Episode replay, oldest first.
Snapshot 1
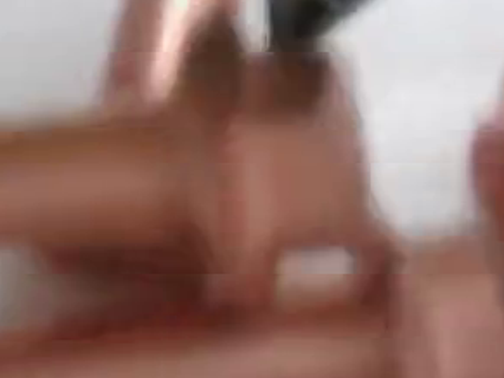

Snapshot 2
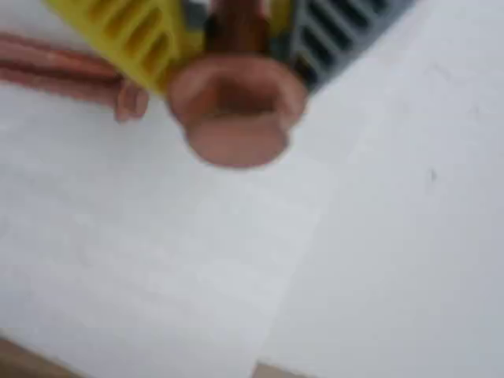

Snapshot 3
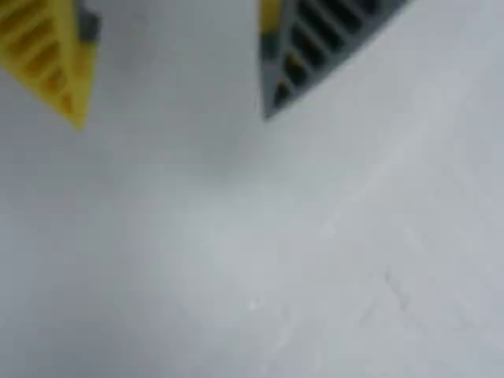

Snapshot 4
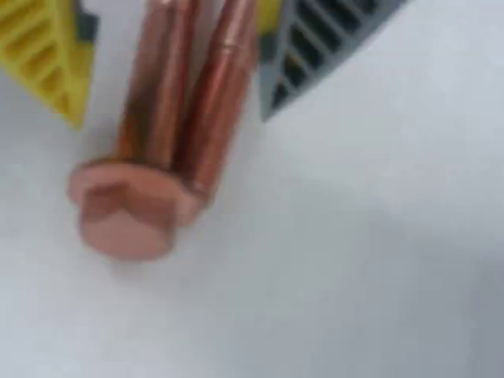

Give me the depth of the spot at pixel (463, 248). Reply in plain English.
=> Somewhere near 5.6 inches.
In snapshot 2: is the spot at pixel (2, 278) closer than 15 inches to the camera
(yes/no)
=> yes
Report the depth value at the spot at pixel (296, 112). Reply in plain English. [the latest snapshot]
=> About 5.6 inches from the camera.
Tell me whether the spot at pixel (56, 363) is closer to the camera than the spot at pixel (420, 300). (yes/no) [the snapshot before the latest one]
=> yes
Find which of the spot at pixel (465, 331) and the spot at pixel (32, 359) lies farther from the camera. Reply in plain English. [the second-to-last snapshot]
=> The spot at pixel (465, 331) sits farther back.
